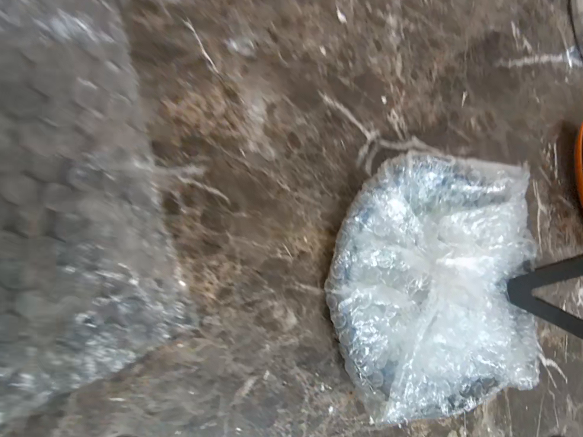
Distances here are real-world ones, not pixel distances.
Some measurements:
Input: how far away is the spot at pixel x=488, y=97 from the spot at pixel x=311, y=222
Output: roughly 23.3cm
Input: how far away is the spot at pixel x=515, y=248 from the spot at pixel x=465, y=28
Output: roughly 19.9cm
Input: how far away is the spot at pixel x=230, y=352 from the spot at pixel x=249, y=379
Output: roughly 1.6cm
